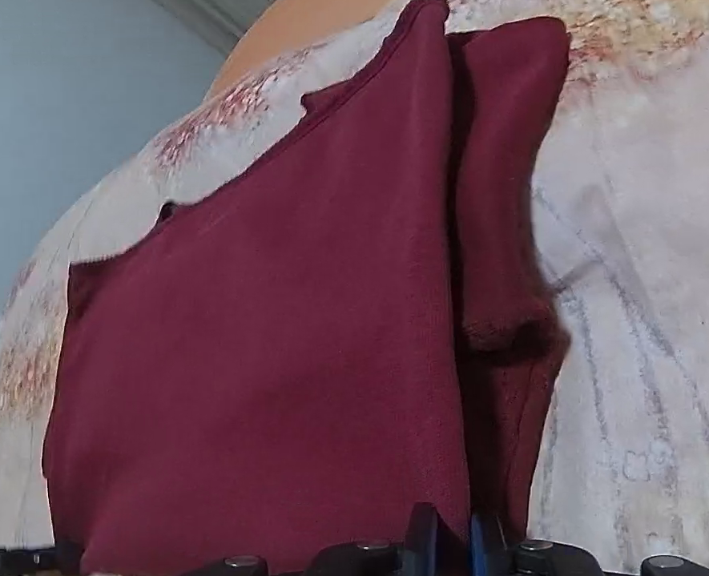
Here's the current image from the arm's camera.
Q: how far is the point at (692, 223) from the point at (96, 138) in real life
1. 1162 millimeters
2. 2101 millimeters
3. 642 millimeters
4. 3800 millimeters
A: 2. 2101 millimeters
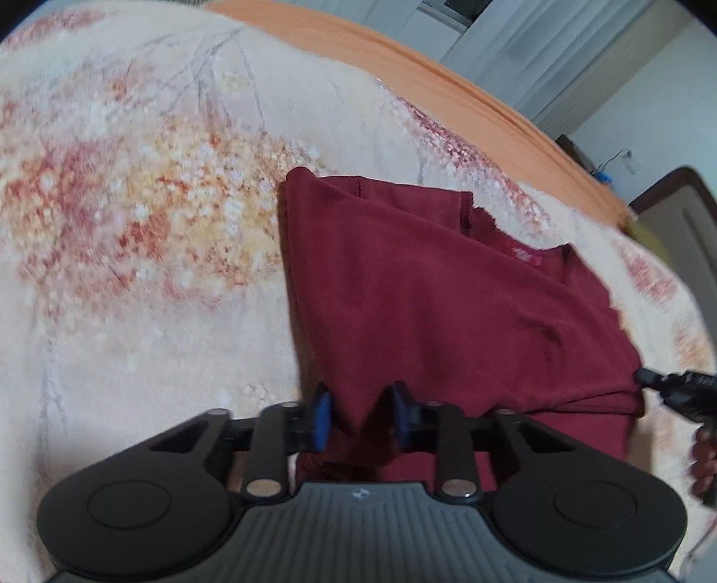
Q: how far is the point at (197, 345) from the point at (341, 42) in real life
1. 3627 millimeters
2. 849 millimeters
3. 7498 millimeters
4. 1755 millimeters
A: 2. 849 millimeters
